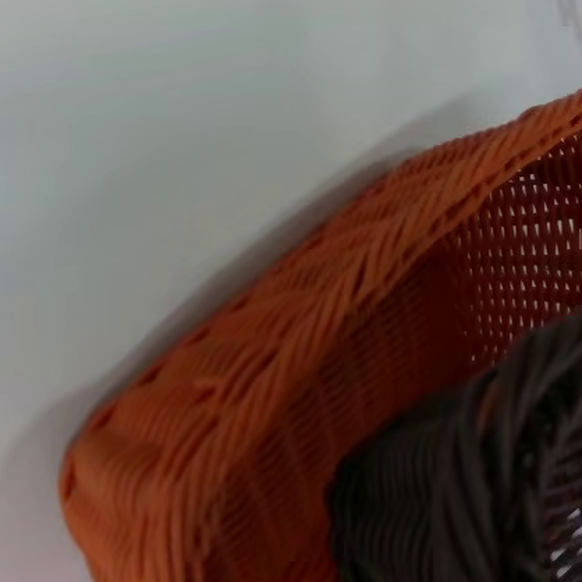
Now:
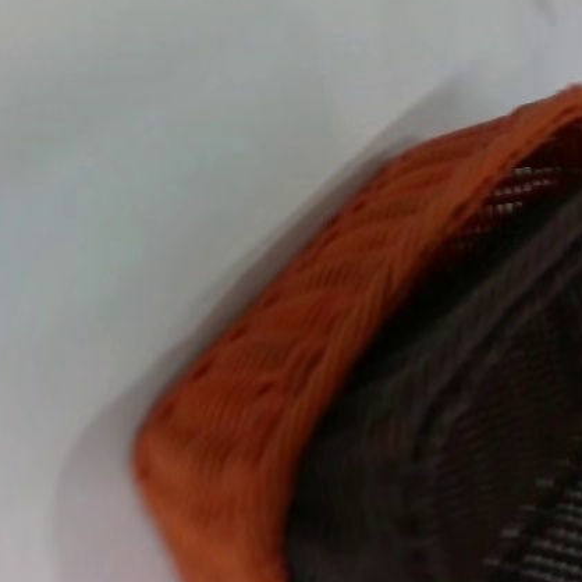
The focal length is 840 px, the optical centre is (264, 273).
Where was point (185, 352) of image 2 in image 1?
[135, 358]
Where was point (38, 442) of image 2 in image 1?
out of view
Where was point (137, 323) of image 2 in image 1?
[74, 317]
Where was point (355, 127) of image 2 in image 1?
[353, 128]
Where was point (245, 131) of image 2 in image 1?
[219, 114]
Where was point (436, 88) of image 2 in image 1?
[450, 98]
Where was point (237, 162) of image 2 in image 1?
[208, 148]
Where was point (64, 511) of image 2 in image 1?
out of view
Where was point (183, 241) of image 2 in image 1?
[137, 229]
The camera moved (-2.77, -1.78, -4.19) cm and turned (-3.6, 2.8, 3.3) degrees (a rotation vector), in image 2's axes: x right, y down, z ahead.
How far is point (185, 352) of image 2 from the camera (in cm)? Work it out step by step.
Same point in image 1: (135, 358)
Lens distortion: small
Without the rotation = (135, 358) rotated by (3.6, -2.8, -3.3) degrees = (97, 314)
Parallax in x = 97 - 185 = -88 px
Pixels from centre = 97 - 264 = -167 px
Depth = (focal length * move right - pixels from centre * move ahead) / parallax = (840 * (-2.77) - (-167) * (-4.19)) / (-88) = (-2326.8 - 699.73) / (-88) = -3026.53 / (-88) = 34.4 cm
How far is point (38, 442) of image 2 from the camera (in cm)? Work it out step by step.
Same point in image 1: out of view, so can't triangulate
Depth ~ 29.0 cm
